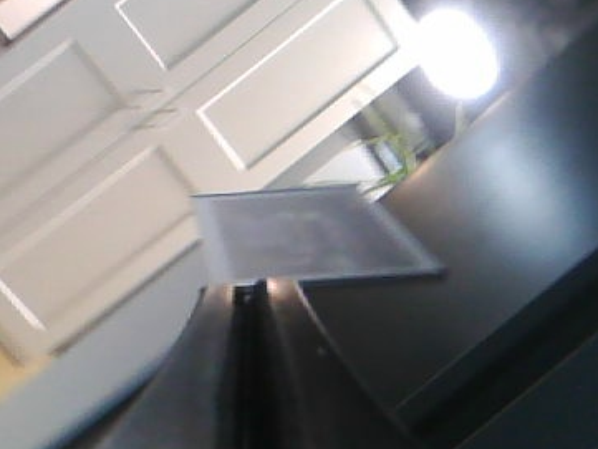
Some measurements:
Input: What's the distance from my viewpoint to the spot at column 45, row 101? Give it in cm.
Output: The depth is 294.8 centimetres.
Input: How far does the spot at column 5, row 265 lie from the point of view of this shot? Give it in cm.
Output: It's roughly 307.1 centimetres from the lens.
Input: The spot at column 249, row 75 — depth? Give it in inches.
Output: The depth is 95.1 inches.
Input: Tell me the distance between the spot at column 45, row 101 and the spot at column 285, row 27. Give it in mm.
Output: I'd say 1070 millimetres.
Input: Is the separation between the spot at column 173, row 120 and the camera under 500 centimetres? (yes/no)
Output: yes
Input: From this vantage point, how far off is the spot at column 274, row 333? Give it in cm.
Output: 10.0 centimetres or so.
